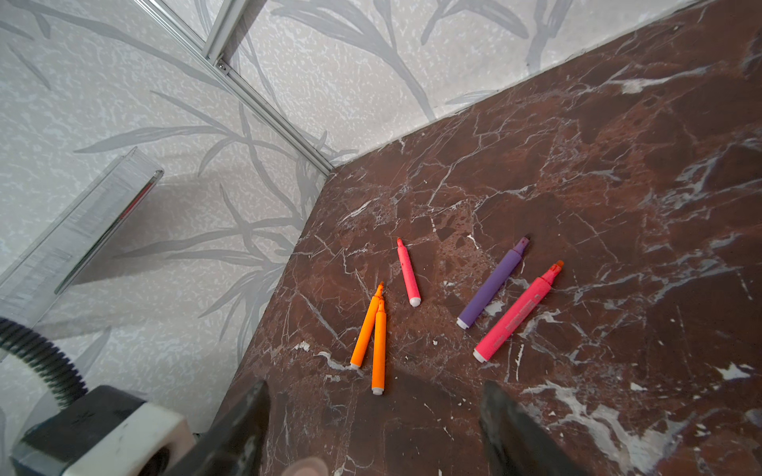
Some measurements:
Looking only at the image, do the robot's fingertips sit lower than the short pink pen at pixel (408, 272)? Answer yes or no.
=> yes
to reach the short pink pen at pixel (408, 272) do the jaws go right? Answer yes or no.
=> yes
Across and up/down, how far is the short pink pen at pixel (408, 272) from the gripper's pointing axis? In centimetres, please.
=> 5.7 centimetres right / 12.6 centimetres down
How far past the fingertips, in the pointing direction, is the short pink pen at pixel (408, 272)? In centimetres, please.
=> 26.4 centimetres
